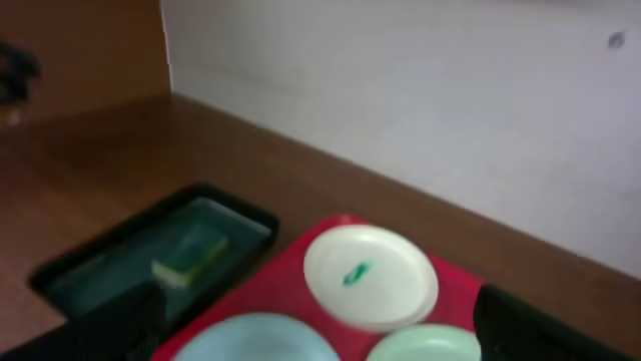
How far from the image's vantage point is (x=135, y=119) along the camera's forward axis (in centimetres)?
85.7

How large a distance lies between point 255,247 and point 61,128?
0.639m

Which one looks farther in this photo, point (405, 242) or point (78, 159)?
point (78, 159)

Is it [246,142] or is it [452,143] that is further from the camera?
[246,142]

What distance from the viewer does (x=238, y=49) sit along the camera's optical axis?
848mm

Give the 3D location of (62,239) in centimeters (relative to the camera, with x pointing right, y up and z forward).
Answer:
(-38.1, -8.9, 48.0)

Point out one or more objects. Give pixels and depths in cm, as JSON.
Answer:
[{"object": "white plate", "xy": [371, 276], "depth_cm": 47.5}, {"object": "blue plate", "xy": [254, 339], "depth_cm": 37.1}, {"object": "mint plate", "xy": [431, 344], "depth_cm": 37.9}]

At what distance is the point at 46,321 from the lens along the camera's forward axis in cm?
37.2

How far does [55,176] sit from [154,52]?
53.8 cm

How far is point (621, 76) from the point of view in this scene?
0.449 metres

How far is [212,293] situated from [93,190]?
36.6 cm

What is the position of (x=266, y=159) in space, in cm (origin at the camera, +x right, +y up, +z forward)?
(-11.6, 4.5, 74.5)

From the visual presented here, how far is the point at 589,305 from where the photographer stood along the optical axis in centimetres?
47.3

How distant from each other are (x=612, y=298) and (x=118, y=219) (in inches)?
30.80

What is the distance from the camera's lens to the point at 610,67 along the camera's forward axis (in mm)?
452

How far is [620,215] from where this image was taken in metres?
0.510

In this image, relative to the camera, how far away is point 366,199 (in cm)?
65.3

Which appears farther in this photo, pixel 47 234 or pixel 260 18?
pixel 260 18
